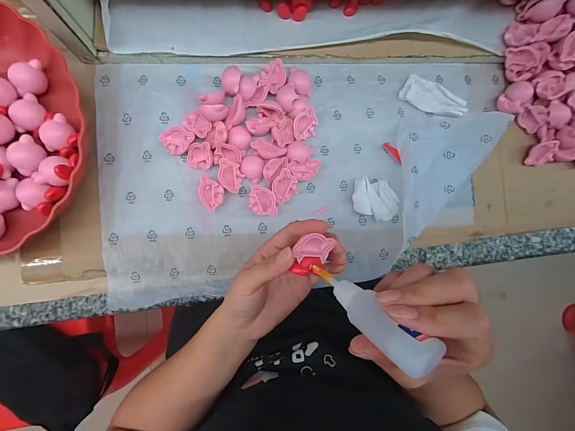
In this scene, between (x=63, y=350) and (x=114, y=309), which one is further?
(x=63, y=350)

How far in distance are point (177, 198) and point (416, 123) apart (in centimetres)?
28.0

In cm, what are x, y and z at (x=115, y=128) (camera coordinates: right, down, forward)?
(-18.2, -9.2, 30.0)

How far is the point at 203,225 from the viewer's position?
0.995 ft

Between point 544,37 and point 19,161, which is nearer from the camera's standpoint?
point 19,161

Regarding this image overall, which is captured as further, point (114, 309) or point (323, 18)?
point (323, 18)

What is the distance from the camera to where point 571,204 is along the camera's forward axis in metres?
0.358

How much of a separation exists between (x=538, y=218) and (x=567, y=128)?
0.110 meters

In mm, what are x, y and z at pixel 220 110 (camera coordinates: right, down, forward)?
(-68, -108, 292)

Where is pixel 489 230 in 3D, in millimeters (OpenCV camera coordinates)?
(252, 18, 353)

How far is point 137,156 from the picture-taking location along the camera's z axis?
299 millimetres

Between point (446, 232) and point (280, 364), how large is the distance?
24.8 cm

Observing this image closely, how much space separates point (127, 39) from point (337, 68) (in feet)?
0.745

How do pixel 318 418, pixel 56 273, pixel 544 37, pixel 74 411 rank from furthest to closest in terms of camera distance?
pixel 74 411 > pixel 544 37 > pixel 56 273 > pixel 318 418

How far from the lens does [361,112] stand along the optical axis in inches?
12.99

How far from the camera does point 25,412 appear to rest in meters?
0.454

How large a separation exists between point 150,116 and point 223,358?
0.851 feet

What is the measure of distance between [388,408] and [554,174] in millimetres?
353

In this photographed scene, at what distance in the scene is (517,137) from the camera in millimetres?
354

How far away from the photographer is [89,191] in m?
0.293

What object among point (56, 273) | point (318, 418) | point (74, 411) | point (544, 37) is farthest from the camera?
point (74, 411)

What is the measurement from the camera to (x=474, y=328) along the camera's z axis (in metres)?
0.134

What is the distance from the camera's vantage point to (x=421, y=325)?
0.142 meters
